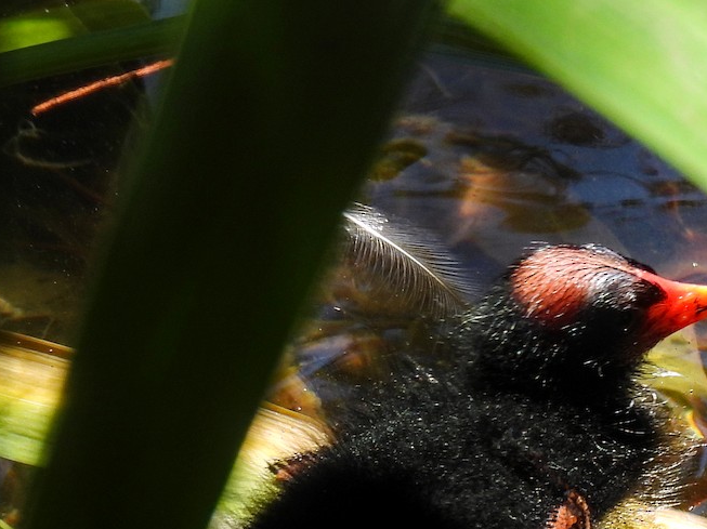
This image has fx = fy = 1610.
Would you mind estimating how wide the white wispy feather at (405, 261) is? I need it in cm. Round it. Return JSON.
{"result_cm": 1}

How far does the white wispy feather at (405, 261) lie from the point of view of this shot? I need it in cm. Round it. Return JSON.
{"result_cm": 26}

